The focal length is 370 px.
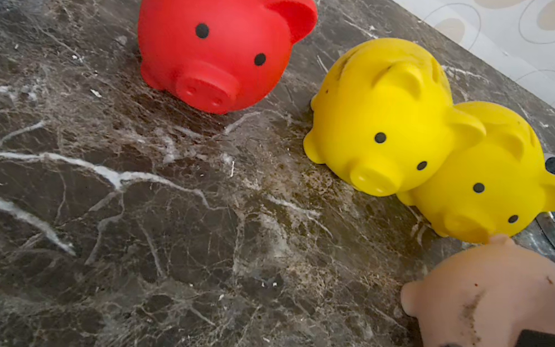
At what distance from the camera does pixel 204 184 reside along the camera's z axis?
0.833 ft

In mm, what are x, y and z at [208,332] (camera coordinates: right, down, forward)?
(-41, 86, 219)

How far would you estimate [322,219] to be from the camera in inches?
11.79

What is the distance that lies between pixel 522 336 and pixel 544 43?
22.48 inches

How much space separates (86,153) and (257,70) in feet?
0.37

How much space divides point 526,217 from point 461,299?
0.307 feet

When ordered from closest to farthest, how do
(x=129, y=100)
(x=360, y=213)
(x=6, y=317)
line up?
(x=6, y=317), (x=129, y=100), (x=360, y=213)

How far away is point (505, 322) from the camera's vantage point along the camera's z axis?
0.808ft

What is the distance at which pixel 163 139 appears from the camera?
0.821ft

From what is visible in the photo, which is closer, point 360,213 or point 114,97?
point 114,97

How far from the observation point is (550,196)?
0.30 metres

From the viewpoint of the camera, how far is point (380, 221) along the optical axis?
334 millimetres

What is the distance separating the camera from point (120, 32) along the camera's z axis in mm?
264

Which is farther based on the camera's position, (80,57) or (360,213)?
(360,213)

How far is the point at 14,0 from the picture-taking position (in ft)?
0.75

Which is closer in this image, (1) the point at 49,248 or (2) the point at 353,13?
(1) the point at 49,248

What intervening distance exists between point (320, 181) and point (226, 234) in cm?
10.0

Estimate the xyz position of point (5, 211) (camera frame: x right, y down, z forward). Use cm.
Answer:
(-14.2, 1.8, 18.4)

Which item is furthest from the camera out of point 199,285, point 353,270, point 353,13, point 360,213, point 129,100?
point 353,13

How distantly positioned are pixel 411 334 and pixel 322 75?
8.94 inches

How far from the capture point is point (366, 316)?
0.29 meters

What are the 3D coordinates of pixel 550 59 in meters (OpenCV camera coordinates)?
(0.452, -0.181, 0.658)
